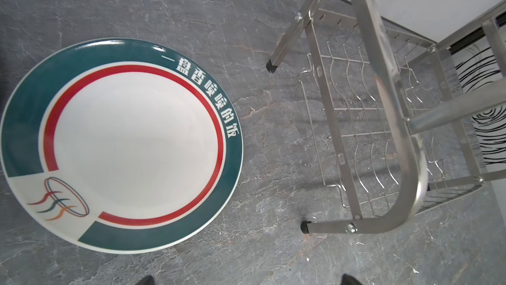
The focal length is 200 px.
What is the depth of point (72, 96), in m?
0.188
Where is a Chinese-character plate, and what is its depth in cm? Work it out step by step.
Pixel: (121, 139)
Edges: (121, 38), (121, 253)
Size in pixels = 253 - 38 = 215 px
Physical size: about 19.7 cm
Distance = focal length * physical size / size in pixels = 200 * 19.7 / 215 = 18.3 cm
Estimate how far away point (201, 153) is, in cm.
22.8
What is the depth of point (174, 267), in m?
0.200
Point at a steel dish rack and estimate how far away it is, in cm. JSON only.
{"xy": [411, 170], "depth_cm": 14.1}
